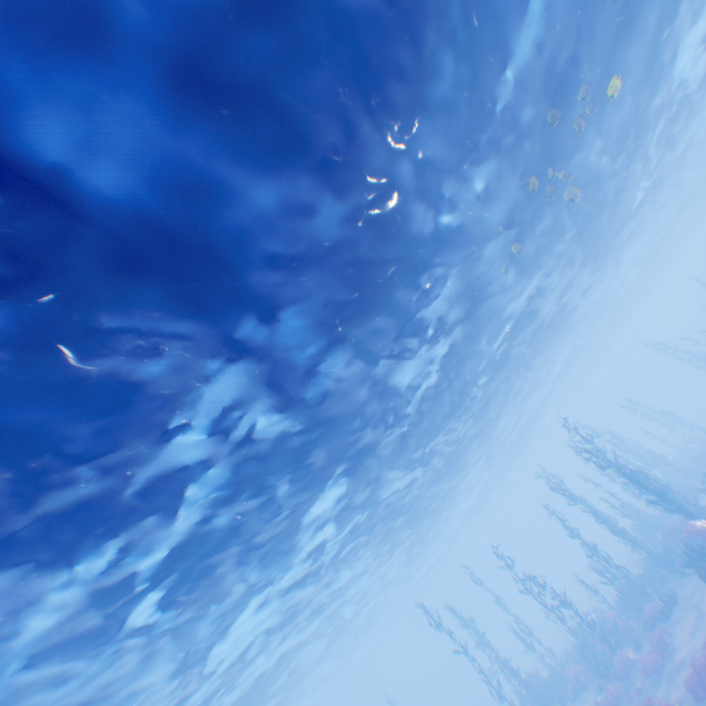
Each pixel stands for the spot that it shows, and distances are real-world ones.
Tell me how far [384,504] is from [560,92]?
20900mm

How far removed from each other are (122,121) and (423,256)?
319 inches

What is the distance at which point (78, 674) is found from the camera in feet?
34.5

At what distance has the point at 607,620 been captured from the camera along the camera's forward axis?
20.1 meters

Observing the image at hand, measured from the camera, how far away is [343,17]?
596 cm

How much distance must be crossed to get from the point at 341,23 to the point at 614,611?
29.7 meters

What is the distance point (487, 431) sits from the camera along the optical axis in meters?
29.8

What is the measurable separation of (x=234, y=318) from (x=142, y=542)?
6737 mm

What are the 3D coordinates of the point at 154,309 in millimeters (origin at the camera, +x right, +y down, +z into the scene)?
(-3604, -793, 6426)

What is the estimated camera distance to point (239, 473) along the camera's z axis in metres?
10.6

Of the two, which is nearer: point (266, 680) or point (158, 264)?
point (158, 264)

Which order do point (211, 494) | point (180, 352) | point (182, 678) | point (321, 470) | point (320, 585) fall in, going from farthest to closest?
point (320, 585) > point (182, 678) > point (321, 470) > point (211, 494) > point (180, 352)

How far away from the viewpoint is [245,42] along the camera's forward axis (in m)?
5.27

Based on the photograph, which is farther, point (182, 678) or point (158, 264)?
point (182, 678)

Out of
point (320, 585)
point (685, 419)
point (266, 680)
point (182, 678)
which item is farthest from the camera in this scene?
point (685, 419)

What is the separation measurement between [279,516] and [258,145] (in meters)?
12.5

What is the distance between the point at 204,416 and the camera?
27.9 feet

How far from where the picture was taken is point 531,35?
908cm

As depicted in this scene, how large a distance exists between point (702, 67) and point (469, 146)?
19.6m

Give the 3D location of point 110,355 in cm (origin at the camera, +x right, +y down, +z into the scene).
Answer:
(-435, 5, 634)

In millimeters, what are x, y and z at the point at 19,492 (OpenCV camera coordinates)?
(-6178, 2583, 6535)

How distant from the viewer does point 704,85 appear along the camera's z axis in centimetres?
2012
